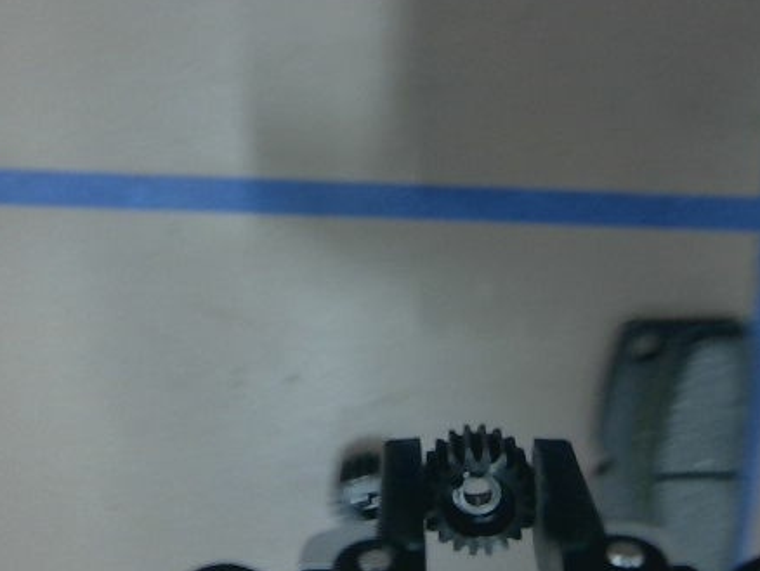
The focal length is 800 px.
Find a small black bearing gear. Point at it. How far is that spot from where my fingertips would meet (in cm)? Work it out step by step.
Where the fingertips would meet: at (476, 489), depth ~ 16.0 cm
Small black bearing gear: at (476, 471), depth ~ 14.5 cm
Forward = object depth - fingertip depth = 14.5 - 16.0 = -1.5 cm
Right of the fingertips ~ -0.1 cm
Down from the fingertips ~ -0.9 cm
Total distance = sqrt(forward**2 + right**2 + down**2) = sqrt((-1.5)**2 + (-0.1)**2 + (-0.9)**2) = 1.8 cm
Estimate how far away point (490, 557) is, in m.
0.141
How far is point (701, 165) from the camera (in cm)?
21.4
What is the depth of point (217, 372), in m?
0.227
